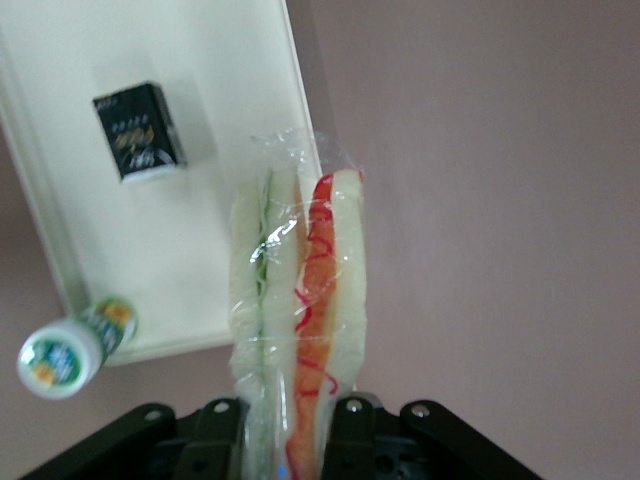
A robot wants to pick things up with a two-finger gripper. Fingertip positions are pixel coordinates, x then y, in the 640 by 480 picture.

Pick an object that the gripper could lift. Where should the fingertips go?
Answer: [[48, 310], [107, 382]]

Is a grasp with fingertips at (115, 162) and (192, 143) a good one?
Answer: Yes

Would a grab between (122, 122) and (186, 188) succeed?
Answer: No

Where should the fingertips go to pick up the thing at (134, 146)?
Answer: [[113, 168], [196, 143]]

